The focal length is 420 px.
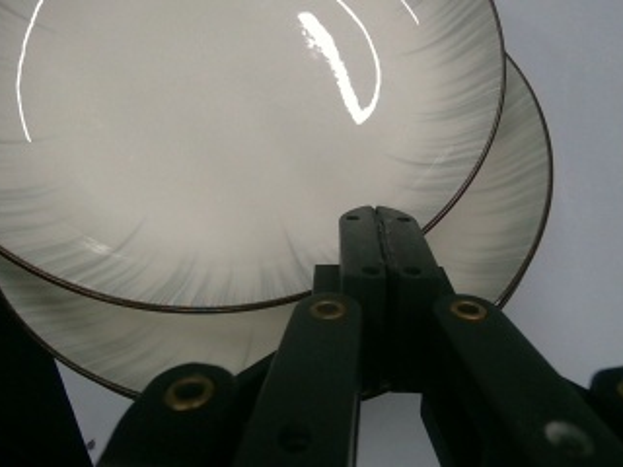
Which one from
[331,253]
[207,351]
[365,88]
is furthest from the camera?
[365,88]

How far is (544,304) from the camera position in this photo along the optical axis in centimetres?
14.3

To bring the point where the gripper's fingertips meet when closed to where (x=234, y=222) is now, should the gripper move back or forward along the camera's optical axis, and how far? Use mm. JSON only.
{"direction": "forward", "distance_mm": 44}

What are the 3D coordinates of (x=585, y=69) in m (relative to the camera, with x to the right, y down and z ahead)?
(0.136, -0.082, 0.200)

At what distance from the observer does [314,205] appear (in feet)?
0.511

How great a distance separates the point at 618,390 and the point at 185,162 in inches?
5.99

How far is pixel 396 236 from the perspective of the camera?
0.093 m

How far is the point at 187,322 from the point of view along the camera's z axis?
0.128 m

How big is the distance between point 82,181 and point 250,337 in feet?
0.293

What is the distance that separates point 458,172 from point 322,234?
5.0 cm

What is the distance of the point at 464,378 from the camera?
59 mm

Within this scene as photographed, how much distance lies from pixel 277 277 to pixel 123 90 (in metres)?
0.101

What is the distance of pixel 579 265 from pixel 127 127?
0.181 metres

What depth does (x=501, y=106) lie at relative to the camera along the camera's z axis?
0.427 ft

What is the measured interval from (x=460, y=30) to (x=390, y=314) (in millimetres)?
122

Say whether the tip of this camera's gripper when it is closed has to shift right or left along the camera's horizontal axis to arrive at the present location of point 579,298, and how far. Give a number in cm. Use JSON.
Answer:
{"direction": "right", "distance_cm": 7.9}

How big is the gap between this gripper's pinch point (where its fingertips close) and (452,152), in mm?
55

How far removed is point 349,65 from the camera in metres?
0.172

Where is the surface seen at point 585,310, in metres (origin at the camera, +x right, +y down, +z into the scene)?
(0.096, 0.027, 0.142)

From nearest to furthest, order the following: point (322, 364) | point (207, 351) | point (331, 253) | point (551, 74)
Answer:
point (322, 364)
point (207, 351)
point (331, 253)
point (551, 74)

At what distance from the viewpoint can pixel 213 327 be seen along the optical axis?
12.7cm

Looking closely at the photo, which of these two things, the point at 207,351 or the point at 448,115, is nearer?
the point at 207,351

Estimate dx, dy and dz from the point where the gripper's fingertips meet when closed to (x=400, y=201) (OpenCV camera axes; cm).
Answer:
(1.4, -2.0, 3.3)

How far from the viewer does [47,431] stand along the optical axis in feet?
0.437

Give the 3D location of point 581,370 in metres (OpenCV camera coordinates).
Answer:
(0.088, 0.045, 0.132)

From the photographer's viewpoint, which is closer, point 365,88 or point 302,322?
point 302,322
